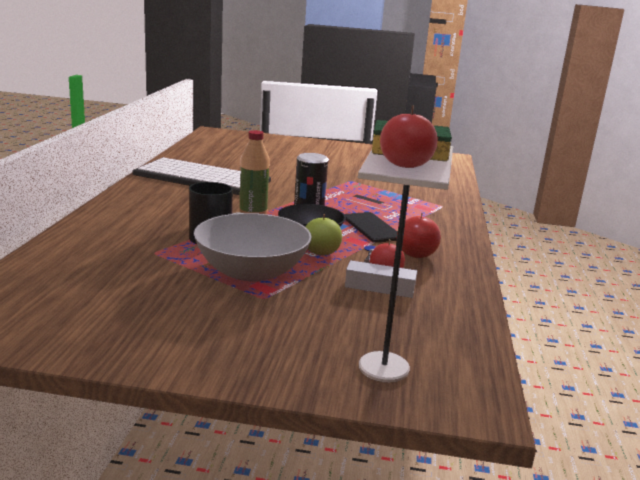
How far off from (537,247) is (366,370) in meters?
2.784

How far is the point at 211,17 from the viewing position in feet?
9.364

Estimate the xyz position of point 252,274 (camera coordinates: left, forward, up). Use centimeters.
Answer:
(10.7, 107.5, -5.5)

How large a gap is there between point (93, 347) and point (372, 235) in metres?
0.608

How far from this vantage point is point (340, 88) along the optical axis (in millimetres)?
2458

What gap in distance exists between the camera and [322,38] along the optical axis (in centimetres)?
293.4

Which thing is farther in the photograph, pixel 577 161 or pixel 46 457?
pixel 577 161

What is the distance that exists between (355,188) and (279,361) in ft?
2.610

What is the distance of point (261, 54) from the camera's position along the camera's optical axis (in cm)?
536.0

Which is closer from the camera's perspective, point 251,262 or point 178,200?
point 251,262

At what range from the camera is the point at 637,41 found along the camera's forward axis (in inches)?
131.28

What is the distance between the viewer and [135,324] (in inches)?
38.00

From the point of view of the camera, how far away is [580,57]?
3456 mm

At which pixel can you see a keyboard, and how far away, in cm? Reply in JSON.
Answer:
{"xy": [188, 173], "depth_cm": 159.2}

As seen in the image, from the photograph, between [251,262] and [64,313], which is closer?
[64,313]

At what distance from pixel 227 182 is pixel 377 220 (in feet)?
1.217

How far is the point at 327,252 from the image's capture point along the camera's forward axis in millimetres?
1217

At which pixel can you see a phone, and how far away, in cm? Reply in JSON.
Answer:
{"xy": [372, 227], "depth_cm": 137.0}

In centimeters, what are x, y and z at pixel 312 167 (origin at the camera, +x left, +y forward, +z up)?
(1.5, 138.4, 14.8)
